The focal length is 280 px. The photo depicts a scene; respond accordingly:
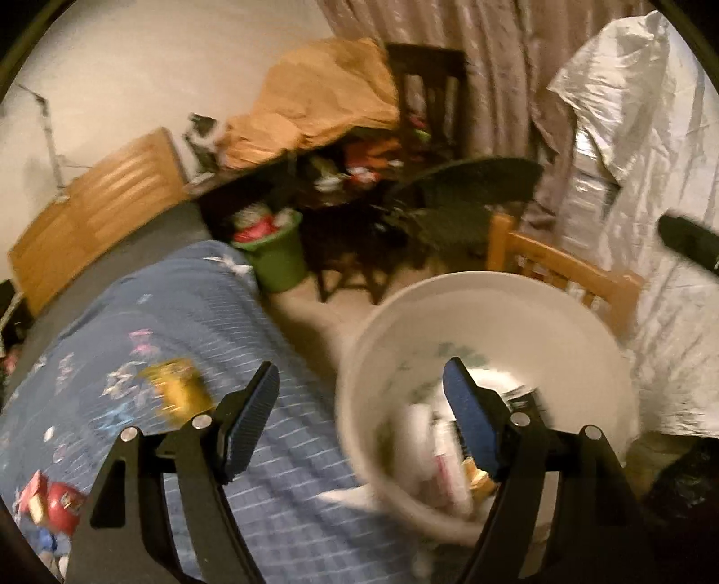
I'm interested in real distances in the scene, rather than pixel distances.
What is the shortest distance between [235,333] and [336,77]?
4.193ft

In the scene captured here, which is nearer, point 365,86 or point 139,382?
point 139,382

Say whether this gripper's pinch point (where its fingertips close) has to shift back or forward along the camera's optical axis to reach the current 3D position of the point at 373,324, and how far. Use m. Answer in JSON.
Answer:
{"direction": "forward", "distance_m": 0.120}

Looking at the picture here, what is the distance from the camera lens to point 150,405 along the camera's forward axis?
23.6cm

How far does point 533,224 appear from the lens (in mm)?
908

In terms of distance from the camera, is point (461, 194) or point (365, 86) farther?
point (365, 86)

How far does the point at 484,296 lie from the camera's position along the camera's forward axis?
0.287 meters

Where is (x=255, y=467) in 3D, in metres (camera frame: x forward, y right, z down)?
(0.173, -0.084, 0.133)

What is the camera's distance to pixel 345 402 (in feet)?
0.627

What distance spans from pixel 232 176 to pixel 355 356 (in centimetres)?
113.3

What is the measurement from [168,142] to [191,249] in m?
1.214

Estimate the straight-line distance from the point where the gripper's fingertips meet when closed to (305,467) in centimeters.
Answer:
11.0

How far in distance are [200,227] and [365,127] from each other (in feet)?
2.537

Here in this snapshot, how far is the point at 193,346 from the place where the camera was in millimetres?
308

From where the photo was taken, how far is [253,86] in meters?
1.329

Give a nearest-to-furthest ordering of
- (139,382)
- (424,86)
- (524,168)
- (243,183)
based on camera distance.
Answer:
(139,382)
(524,168)
(424,86)
(243,183)

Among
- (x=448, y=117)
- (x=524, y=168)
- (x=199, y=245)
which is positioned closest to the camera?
(x=524, y=168)

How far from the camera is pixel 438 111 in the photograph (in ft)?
2.925

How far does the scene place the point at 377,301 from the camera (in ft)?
3.675

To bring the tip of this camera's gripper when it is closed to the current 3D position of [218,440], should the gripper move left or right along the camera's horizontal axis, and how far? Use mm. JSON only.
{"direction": "left", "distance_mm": 41}

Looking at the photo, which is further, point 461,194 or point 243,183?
point 243,183

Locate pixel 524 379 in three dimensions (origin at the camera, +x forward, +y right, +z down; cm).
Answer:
(31.1, 21.4, 11.0)

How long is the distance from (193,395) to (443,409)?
1.028 ft

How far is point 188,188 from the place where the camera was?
3.880ft

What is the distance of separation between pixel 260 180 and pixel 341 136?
0.419 m

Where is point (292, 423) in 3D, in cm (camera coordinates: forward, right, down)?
(20.7, -5.9, 10.5)

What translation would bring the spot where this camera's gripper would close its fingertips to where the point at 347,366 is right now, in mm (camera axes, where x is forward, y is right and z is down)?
(86, -13, 21)
